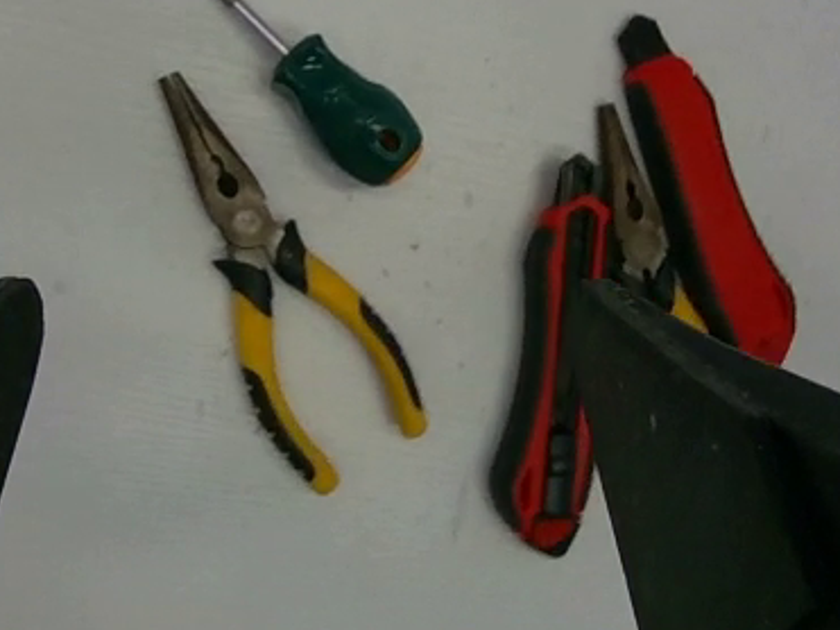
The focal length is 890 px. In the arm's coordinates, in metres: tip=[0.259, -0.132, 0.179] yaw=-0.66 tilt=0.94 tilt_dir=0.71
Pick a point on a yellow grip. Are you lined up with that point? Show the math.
Yellow grip: at (302, 268)
Where the gripper would land if lowered straight down: (198, 258)
Offset right in the image ≈ 0.036 m
Offset up in the image ≈ -0.004 m
Image right, in the arm's axes = (cos(yaw), sin(yaw)) = (cos(-0.66), sin(-0.66)) = (0.790, -0.613)
Image up, in the arm's axes = (-sin(yaw), cos(yaw)) = (0.613, 0.790)
Move = offset right * image right + offset up * image up = 0.036 * (0.790, -0.613) + (-0.004) * (0.613, 0.790) = (0.026, -0.025) m
Target = tip + move = (0.259, -0.132) + (0.026, -0.025) = (0.285, -0.157) m
Distance to move = sqrt(0.026^2 + (-0.025)^2) = 0.036 m
Lined up (within 0.02 m)? 0.036 >= 0.02, so no
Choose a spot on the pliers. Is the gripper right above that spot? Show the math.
Pliers: at (232, 198)
Where the gripper would land if lowered straight down: (198, 258)
Offset right in the image ≈ 0.011 m
Offset up in the image ≈ 0.022 m
Image right, in the arm's axes = (cos(yaw), sin(yaw)) = (cos(-0.66), sin(-0.66)) = (0.790, -0.613)
Image up, in the arm's axes = (-sin(yaw), cos(yaw)) = (0.613, 0.790)
Move = offset right * image right + offset up * image up = 0.011 * (0.790, -0.613) + 0.022 * (0.613, 0.790) = (0.022, 0.011) m
Target = tip + move = (0.259, -0.132) + (0.022, 0.011) = (0.281, -0.121) m
Distance to move = sqrt(0.022^2 + 0.011^2) = 0.025 m
Lined up (within 0.02 m)? 0.025 >= 0.02, so no
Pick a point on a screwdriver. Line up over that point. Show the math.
Screwdriver: at (363, 125)
Where the gripper would land if lowered straight down: (198, 258)
Offset right in the image ≈ 0.055 m
Offset up in the image ≈ 0.047 m
Image right, in the arm's axes = (cos(yaw), sin(yaw)) = (cos(-0.66), sin(-0.66)) = (0.790, -0.613)
Image up, in the arm's axes = (-sin(yaw), cos(yaw)) = (0.613, 0.790)
Move = offset right * image right + offset up * image up = 0.055 * (0.790, -0.613) + 0.047 * (0.613, 0.790) = (0.072, 0.003) m
Target = tip + move = (0.259, -0.132) + (0.072, 0.003) = (0.331, -0.129) m
Distance to move = sqrt(0.072^2 + 0.003^2) = 0.072 m
Already lined up (within 0.02 m)? 0.072 >= 0.02, so no
